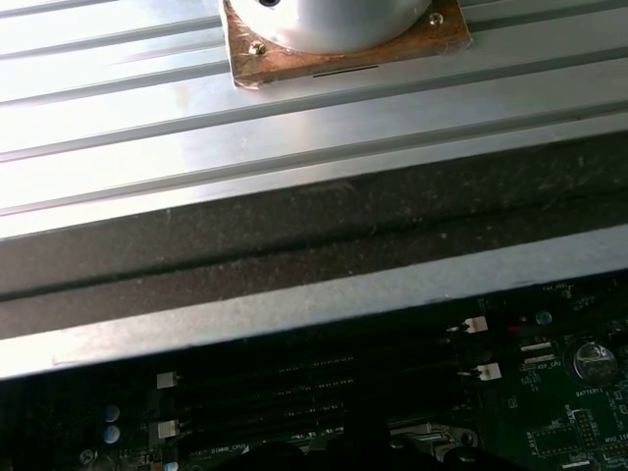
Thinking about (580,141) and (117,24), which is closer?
(580,141)

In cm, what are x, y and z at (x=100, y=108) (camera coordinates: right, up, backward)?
(-14.2, 8.7, -25.8)

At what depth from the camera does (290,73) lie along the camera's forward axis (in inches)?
10.01

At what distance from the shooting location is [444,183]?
0.169 ft

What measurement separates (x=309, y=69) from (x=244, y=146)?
67mm

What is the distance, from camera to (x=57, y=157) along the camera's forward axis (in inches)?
9.77

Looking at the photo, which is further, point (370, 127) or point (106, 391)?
point (370, 127)

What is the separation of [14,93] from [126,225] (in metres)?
0.295

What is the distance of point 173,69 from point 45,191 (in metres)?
0.115

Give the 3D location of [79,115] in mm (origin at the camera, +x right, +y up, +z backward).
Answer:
(-156, 82, -257)

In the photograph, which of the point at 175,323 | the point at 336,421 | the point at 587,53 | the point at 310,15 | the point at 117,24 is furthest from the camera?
the point at 117,24

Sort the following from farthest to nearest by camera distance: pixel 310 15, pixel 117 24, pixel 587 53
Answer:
pixel 117 24 → pixel 587 53 → pixel 310 15

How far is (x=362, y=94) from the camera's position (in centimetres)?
25.3

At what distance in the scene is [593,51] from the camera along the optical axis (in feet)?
0.842

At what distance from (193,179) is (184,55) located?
0.311 ft

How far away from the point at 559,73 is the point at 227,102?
21.9 centimetres

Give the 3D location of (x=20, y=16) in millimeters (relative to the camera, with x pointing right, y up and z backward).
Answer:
(-216, 164, -285)

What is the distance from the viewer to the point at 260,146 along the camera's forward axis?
245 mm

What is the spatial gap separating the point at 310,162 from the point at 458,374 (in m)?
0.144

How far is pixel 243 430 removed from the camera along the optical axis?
0.181 meters

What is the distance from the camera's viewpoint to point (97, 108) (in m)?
0.258

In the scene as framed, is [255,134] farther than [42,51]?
No

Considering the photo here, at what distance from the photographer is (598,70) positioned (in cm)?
25.3
